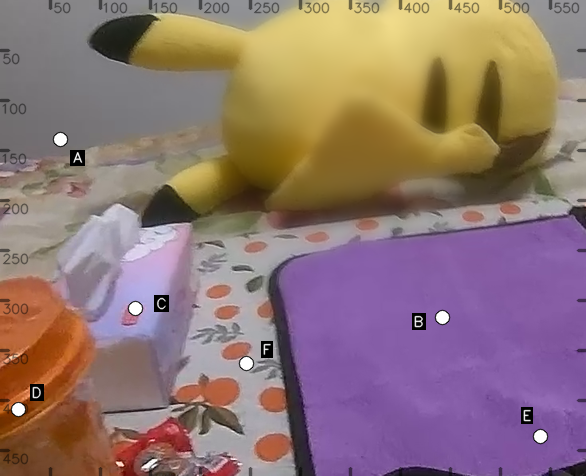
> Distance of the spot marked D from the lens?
7.0 in
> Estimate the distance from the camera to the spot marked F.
15.1 in
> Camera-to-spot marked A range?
66.4 in
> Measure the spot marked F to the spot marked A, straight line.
59.8 in
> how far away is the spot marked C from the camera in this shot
14.0 in
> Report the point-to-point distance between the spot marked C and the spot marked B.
8.1 in
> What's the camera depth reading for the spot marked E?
11.2 in
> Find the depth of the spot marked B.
15.7 in
